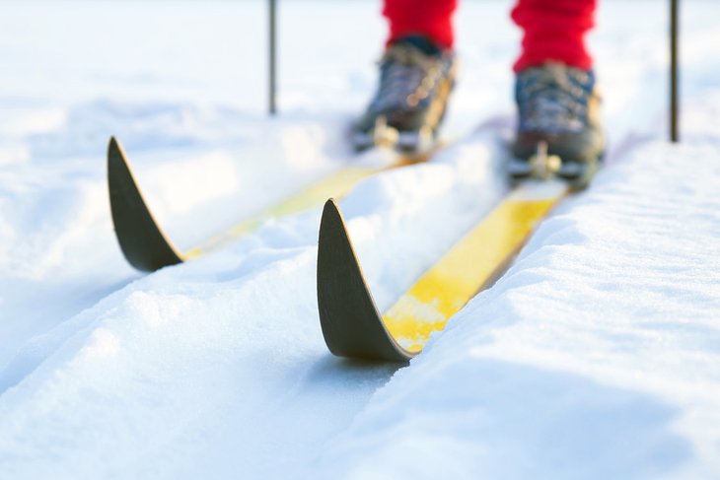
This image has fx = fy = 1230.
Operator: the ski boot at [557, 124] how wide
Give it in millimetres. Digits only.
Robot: 100
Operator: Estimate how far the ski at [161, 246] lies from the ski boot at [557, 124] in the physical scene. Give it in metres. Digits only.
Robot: 0.593
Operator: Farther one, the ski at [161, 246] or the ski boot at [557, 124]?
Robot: ski boot
